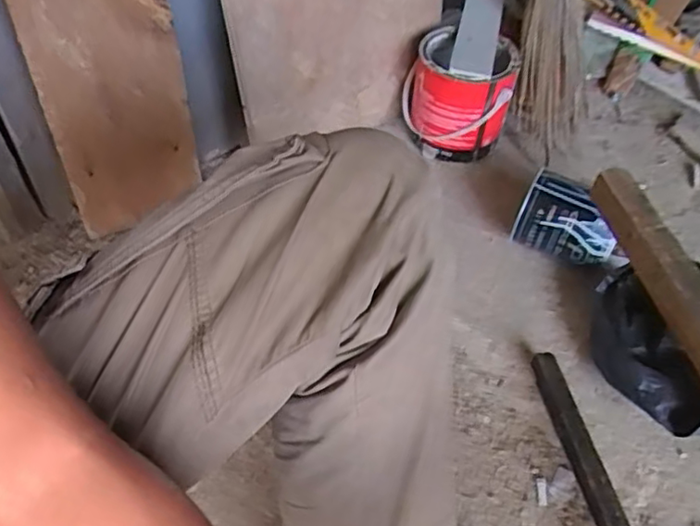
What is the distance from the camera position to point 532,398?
762 millimetres

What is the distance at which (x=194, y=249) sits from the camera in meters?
0.371

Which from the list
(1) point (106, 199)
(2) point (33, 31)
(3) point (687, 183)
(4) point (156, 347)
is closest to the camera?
(4) point (156, 347)

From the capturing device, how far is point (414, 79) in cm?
99.0

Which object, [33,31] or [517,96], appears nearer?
[33,31]

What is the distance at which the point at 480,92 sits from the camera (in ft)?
3.082

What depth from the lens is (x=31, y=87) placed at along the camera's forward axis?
2.476 ft

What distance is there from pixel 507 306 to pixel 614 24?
66.1cm

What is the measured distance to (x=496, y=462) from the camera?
73.0 cm

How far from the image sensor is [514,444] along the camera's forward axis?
2.450 feet

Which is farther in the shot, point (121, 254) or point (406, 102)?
point (406, 102)

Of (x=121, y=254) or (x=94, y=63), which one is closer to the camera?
(x=121, y=254)

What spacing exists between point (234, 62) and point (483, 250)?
0.436 meters

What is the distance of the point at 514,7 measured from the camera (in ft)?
3.693

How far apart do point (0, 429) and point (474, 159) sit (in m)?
0.875

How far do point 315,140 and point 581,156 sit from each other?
2.709ft

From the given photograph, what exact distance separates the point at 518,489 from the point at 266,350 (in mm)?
474

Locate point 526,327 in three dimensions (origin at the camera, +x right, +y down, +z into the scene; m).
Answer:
(0.232, 0.085, 0.819)

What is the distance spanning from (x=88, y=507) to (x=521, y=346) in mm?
632

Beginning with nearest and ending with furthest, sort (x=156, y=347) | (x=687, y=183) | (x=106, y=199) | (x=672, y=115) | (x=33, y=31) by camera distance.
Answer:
(x=156, y=347) → (x=33, y=31) → (x=106, y=199) → (x=687, y=183) → (x=672, y=115)

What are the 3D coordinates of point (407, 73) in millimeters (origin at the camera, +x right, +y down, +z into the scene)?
(97, -317, 1041)

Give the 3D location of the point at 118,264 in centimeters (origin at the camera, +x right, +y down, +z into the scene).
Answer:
(-13.9, 0.1, 37.3)

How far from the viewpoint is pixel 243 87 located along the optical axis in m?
0.863
